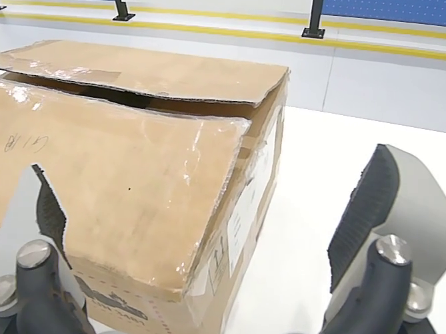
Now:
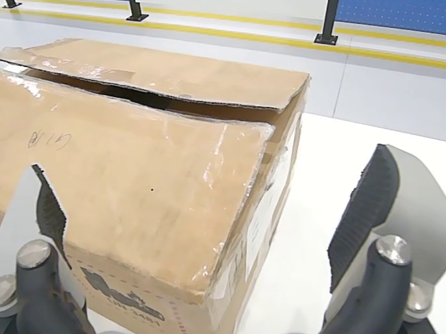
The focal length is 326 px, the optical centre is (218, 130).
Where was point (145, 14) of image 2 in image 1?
[131, 13]
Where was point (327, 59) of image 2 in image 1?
[314, 53]
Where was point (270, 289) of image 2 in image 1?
[257, 284]
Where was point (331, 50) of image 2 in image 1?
[318, 43]
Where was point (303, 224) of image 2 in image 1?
[289, 217]
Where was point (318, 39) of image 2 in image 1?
[305, 33]
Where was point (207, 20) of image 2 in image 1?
[195, 18]
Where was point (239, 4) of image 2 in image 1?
[226, 0]
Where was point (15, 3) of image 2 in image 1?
out of view
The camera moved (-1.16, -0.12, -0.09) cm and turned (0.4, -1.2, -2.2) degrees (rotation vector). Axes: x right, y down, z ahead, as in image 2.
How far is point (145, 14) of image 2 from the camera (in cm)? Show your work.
Match in image 1: (131, 13)
Lens distortion: small
Corrected for the turn = (131, 13) rotated by (-0.4, 1.2, 2.2) degrees = (143, 13)
Parallax in x = 143 - 145 = -2 px, too small to triangulate
Depth ≈ 251.9 cm
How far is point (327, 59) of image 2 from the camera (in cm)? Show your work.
Match in image 1: (314, 53)
Lens distortion: small
Corrected for the turn = (314, 53) rotated by (-0.4, 1.2, 2.2) degrees = (324, 59)
Parallax in x = 324 - 327 = -3 px, too small to triangulate
Depth ≈ 195.7 cm
